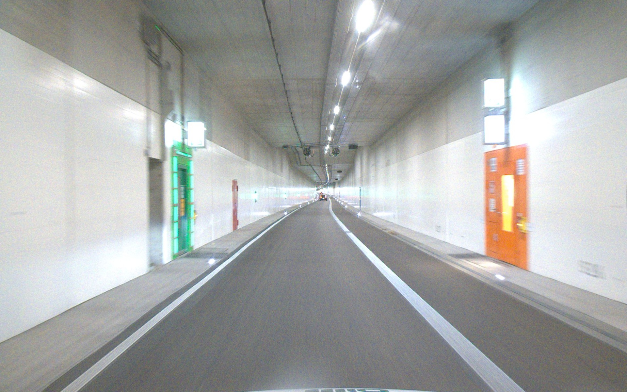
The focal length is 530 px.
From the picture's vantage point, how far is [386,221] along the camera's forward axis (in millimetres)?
30077

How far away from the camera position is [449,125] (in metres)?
16.7

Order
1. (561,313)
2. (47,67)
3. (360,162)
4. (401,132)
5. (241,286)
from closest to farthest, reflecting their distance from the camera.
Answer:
(47,67) → (561,313) → (241,286) → (401,132) → (360,162)

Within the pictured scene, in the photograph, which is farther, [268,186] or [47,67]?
[268,186]

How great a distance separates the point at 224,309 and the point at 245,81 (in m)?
10.8

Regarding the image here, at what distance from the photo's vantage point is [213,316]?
6678mm

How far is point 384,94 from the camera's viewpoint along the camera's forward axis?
19.4 meters

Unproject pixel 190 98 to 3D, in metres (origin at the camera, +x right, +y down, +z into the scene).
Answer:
(-3.33, -2.34, 13.67)

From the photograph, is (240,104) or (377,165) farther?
(377,165)

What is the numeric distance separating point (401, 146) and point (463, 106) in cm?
1039

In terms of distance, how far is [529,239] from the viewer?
35.1ft

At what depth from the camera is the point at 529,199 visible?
10.6m

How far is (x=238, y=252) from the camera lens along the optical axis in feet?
46.9

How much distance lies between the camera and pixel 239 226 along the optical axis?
22.9m

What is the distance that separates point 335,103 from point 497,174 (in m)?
9.79

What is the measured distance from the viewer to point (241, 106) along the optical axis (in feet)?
69.3

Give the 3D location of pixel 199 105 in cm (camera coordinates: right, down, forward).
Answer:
(-335, -235, 1485)

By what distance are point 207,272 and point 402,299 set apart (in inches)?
170

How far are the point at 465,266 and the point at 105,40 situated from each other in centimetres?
833

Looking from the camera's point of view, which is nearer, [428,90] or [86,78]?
[86,78]

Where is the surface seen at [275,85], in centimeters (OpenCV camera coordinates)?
(-142, -338, 1743)

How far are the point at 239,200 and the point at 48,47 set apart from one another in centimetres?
1698

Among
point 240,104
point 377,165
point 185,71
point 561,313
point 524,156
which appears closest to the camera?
point 561,313
